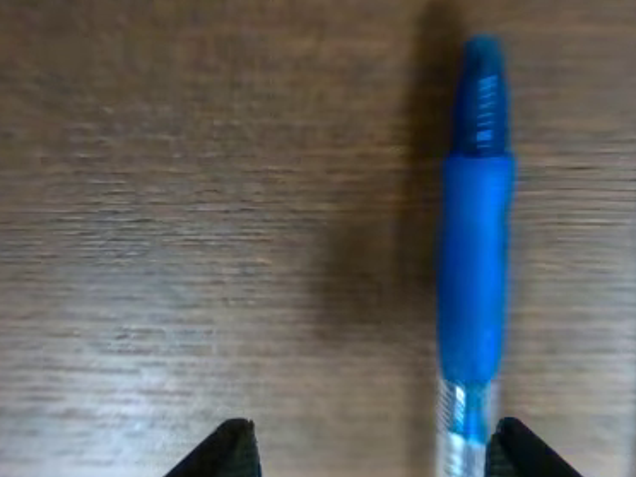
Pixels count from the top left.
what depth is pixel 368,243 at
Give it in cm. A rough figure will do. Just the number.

10

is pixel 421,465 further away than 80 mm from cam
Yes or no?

yes

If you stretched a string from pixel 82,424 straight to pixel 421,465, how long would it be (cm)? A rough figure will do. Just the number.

8

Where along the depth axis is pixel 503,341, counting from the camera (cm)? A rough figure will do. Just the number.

10

